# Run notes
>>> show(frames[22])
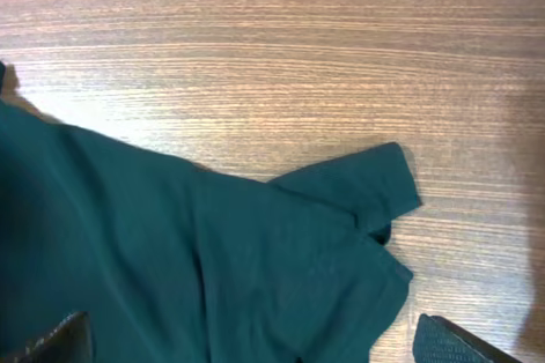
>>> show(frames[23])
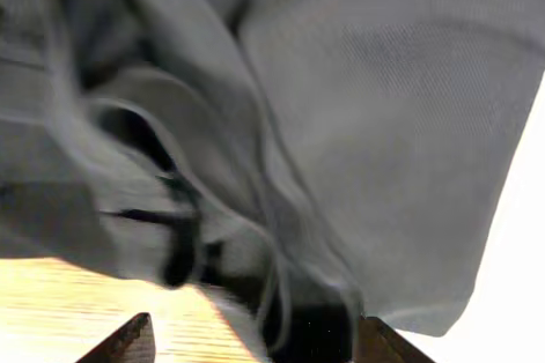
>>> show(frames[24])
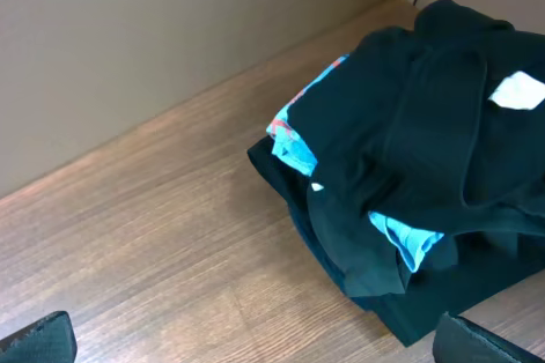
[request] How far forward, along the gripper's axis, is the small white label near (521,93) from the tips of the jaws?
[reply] Approx. 20.1 cm.
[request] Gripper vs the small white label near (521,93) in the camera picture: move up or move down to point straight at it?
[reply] Up.
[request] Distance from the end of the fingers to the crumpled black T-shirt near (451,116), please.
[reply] Approx. 24.3 cm.
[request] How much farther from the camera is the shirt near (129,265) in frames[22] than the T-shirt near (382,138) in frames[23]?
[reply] 15.2 cm.
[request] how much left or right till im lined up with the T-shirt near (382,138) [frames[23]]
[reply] 4.1 cm to the right.
